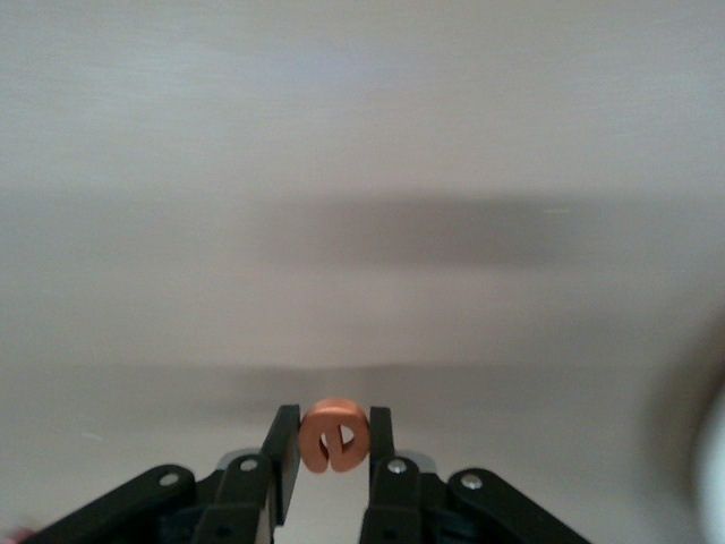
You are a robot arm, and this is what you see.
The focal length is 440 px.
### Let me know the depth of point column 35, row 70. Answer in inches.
Point column 35, row 70 sits about 7 in away.

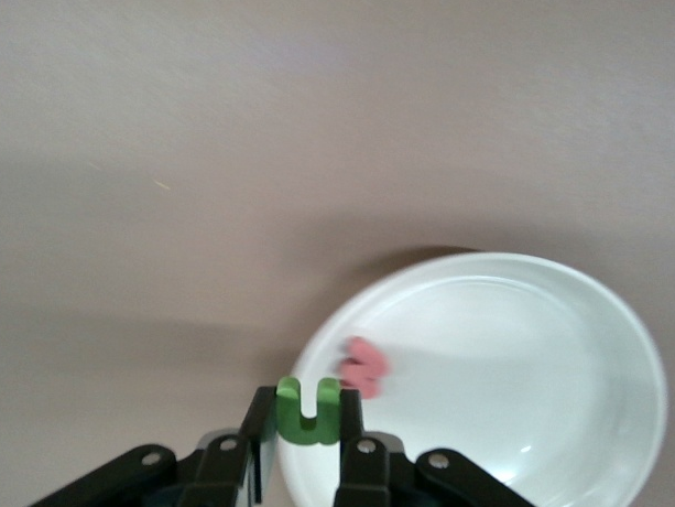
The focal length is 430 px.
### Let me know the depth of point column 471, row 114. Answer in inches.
Point column 471, row 114 sits about 8 in away.

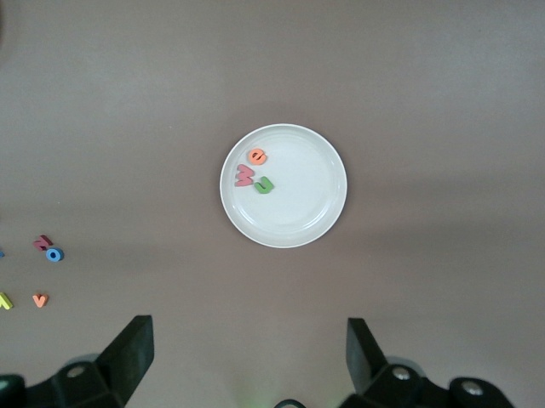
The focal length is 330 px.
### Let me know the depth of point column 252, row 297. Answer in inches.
Point column 252, row 297 sits about 23 in away.

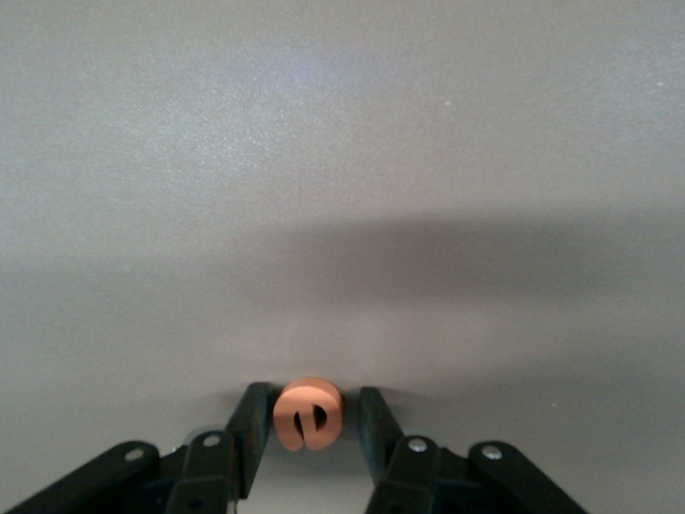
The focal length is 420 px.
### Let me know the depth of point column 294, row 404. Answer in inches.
Point column 294, row 404 sits about 6 in away.

